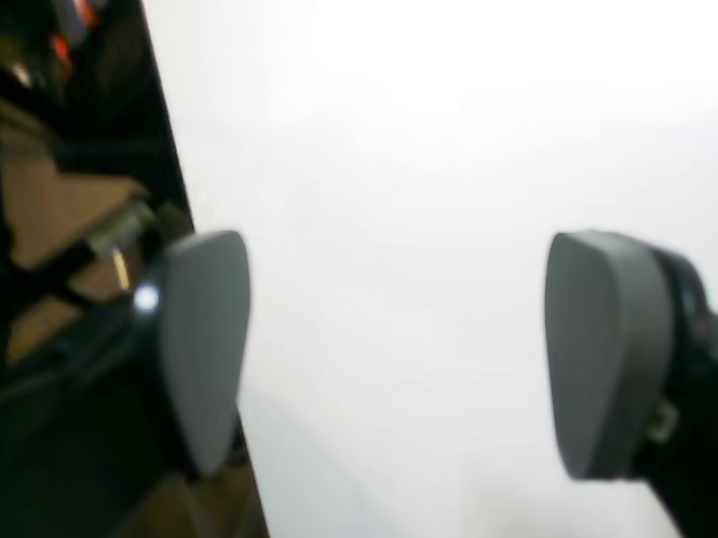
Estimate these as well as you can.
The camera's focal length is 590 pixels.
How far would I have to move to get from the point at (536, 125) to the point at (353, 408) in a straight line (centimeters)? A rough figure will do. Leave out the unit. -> 16
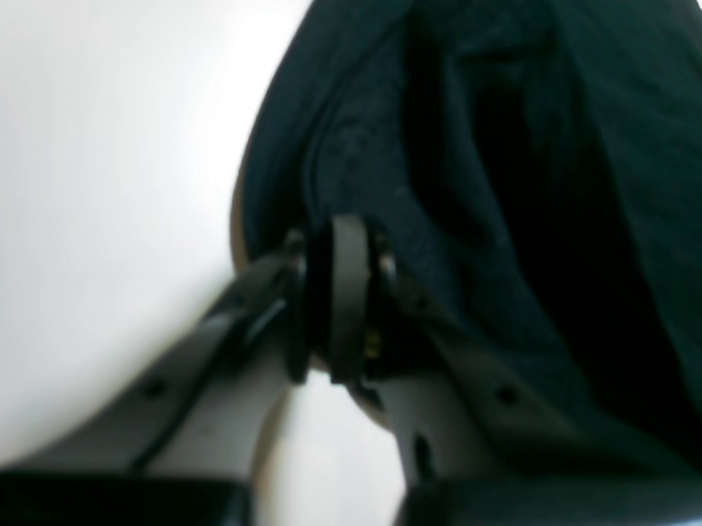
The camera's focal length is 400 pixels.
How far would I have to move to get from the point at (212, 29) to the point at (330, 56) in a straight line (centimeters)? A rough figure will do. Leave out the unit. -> 4
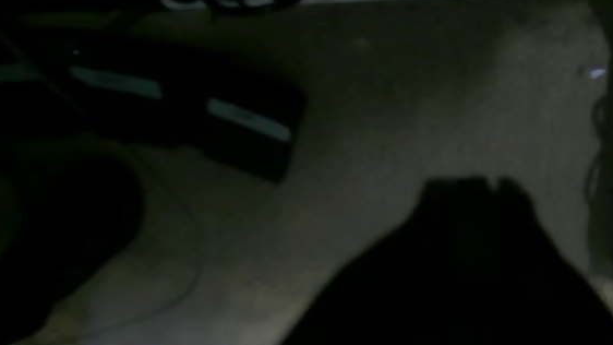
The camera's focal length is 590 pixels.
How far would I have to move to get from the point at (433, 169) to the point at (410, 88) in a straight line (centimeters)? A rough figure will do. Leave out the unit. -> 10
